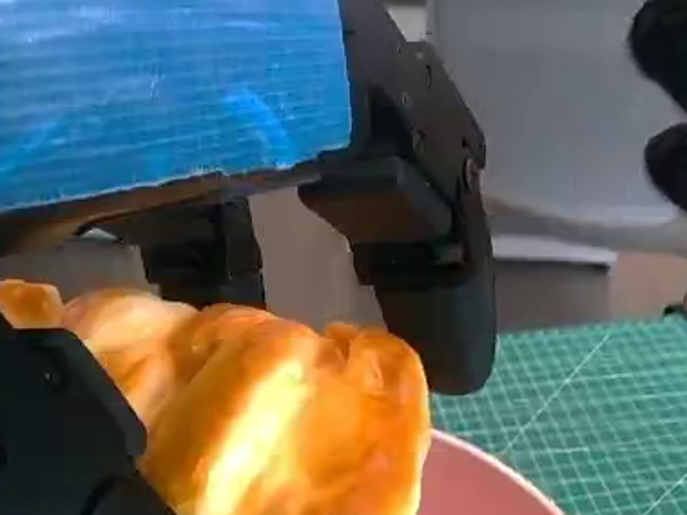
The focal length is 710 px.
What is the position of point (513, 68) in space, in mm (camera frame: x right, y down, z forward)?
(247, -274, 1036)

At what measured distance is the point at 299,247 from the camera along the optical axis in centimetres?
173.8

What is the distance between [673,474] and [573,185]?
2.719 feet

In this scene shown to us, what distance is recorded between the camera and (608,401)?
410mm

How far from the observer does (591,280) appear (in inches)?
65.94

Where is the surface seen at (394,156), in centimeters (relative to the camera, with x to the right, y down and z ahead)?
(0.9, -1.7, 12.2)

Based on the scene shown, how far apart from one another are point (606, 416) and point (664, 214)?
829 mm

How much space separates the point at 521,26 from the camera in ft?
3.26

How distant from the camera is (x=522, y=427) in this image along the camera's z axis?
395mm

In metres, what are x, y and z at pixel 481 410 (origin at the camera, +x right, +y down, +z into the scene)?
(0.079, 0.088, 0.406)

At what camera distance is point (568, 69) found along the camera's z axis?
39.98 inches

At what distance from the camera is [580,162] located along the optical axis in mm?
1109

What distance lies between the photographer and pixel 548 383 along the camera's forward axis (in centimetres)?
42.4

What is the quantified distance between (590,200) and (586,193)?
0.02 metres

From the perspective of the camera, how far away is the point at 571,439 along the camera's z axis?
1.270ft
